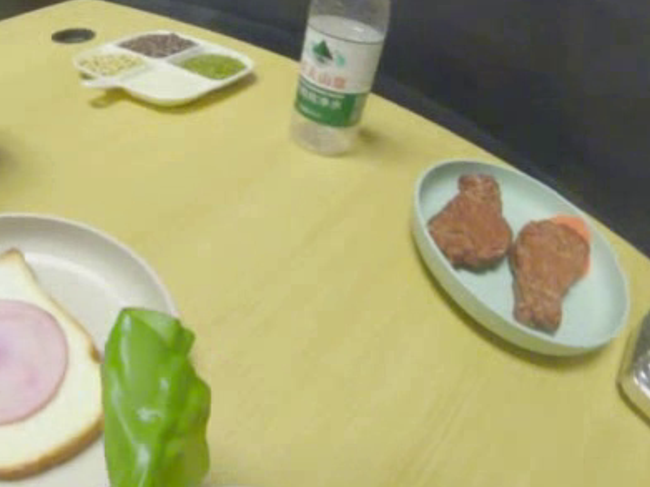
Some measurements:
Is the table located at (364, 363) in excess of 6 inches from the lens? Answer: Yes
How far away does the spot at pixel (67, 163) sit from the point where this was shot in inches? Roughly is fine. Answer: 16 inches
Along the viewing direction, how far away is the spot at pixel (130, 65) in inches? Roughly is fine. Answer: 20 inches
If you measured from the camera, would the spot at pixel (98, 4) or the lettuce leaf located at (153, 423) be closer? Answer: The lettuce leaf located at (153, 423)
